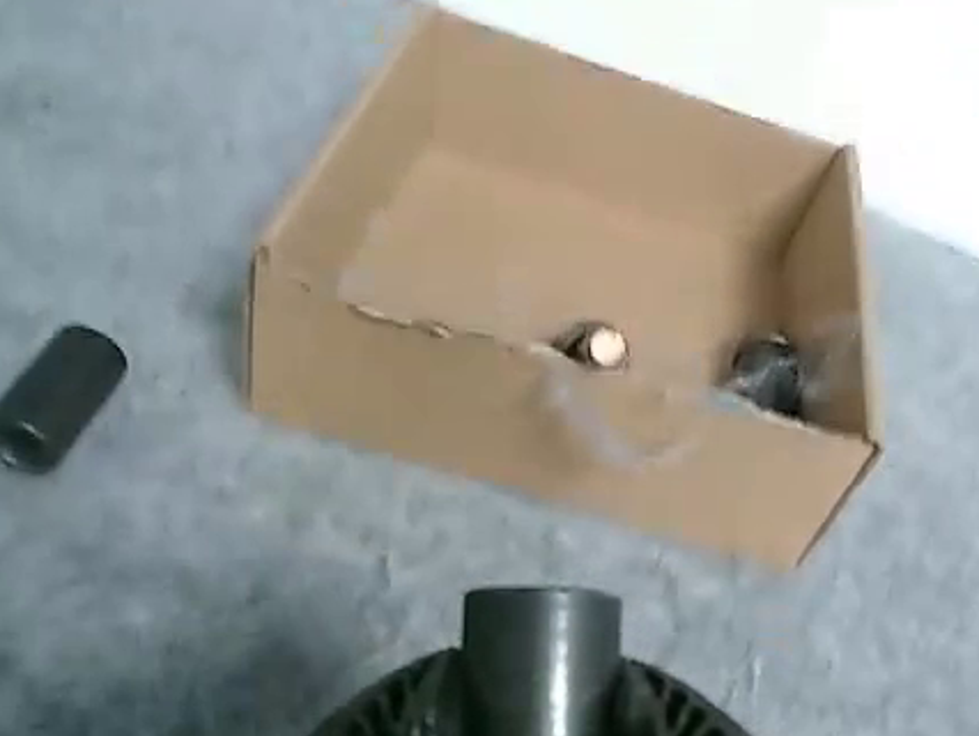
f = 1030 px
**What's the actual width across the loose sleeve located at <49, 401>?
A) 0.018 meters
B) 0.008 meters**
A

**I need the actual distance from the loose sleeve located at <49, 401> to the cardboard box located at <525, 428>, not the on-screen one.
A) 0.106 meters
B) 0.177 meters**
A

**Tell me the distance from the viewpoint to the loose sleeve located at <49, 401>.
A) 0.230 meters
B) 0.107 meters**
A

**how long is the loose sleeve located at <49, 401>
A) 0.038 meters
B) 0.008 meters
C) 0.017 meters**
A

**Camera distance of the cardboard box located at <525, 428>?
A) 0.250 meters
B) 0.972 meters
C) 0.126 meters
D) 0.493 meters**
A

